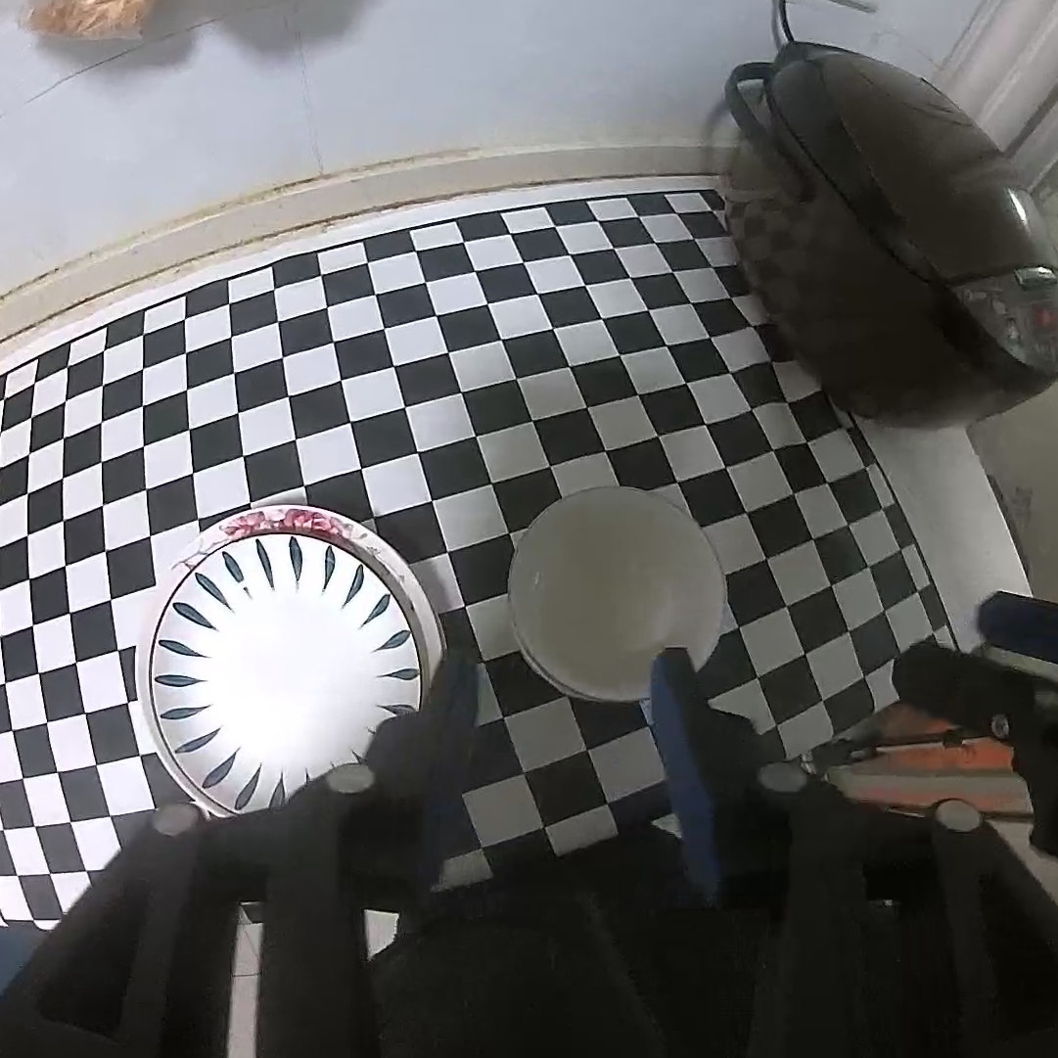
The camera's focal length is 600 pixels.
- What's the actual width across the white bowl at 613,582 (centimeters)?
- 10.9 centimeters.
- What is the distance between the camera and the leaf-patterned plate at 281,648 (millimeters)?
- 329 millimeters.
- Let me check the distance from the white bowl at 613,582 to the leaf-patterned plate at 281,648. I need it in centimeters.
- 20.4 centimeters.
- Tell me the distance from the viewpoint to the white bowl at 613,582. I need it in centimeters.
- 29.4 centimeters.
